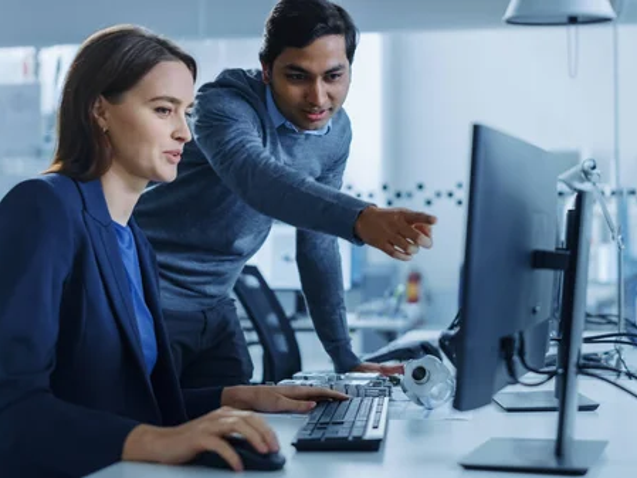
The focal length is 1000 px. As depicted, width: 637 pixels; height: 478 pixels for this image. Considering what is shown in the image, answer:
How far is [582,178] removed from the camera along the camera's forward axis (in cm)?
238

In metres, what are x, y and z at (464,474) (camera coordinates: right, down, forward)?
(0.17, 0.28, 1.19)

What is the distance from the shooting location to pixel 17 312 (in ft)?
4.13

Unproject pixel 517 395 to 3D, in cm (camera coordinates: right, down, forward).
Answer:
(37, 29, 186)

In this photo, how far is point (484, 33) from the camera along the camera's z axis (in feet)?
22.3

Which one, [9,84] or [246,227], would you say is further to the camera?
[9,84]

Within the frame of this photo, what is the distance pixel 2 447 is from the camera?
1241 millimetres

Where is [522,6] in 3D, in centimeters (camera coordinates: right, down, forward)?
(59, -67, 288)

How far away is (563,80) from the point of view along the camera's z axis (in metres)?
6.65

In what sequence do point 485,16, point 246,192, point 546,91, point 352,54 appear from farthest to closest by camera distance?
1. point 546,91
2. point 485,16
3. point 352,54
4. point 246,192

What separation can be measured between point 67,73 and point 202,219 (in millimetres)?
698

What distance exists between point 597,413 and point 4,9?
16.0 ft

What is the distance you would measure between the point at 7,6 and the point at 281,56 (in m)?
4.11

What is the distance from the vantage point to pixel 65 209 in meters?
1.39

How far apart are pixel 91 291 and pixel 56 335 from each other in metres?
0.11

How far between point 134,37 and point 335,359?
1.10 metres

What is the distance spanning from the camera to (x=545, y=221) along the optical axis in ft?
4.44

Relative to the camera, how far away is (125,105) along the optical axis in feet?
5.19

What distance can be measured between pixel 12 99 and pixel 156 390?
4.61 m

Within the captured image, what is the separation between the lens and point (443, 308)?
662 centimetres

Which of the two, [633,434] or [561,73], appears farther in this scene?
[561,73]

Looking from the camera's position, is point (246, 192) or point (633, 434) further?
point (246, 192)

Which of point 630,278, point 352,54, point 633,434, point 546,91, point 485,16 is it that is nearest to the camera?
point 633,434
